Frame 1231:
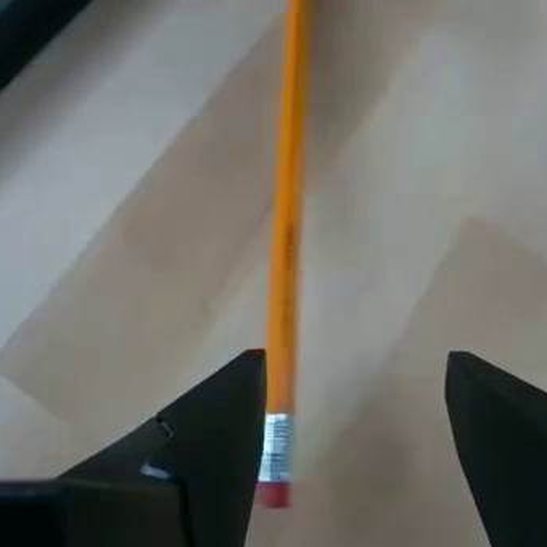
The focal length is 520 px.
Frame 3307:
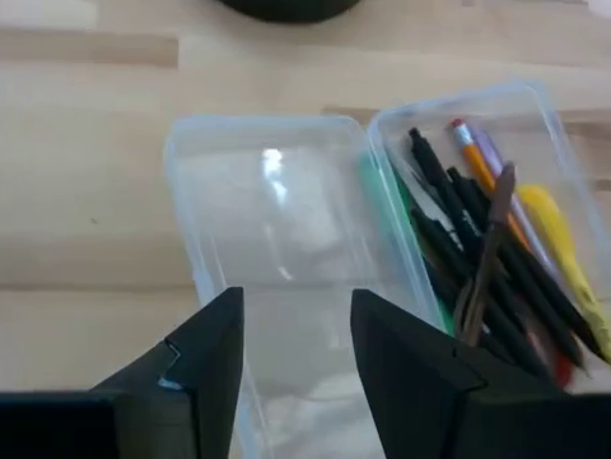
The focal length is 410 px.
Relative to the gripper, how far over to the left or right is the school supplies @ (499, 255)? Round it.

right 0.14 meters

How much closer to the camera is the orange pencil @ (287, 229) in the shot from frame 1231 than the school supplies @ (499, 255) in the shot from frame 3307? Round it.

0.12 meters

